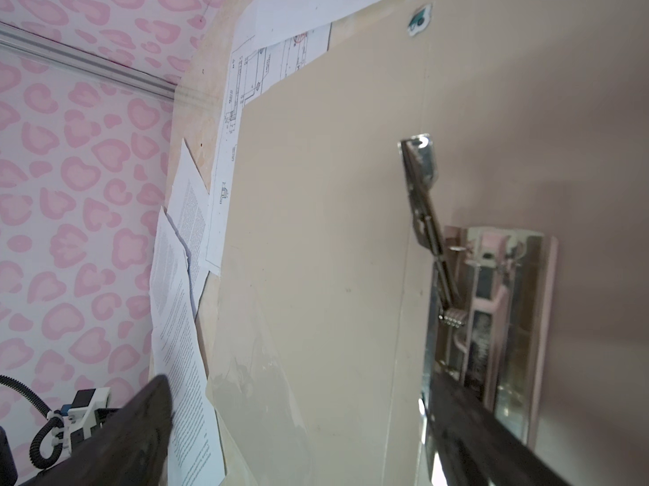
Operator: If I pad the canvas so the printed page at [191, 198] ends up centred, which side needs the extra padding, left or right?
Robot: left
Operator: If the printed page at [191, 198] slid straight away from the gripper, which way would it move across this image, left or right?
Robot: left
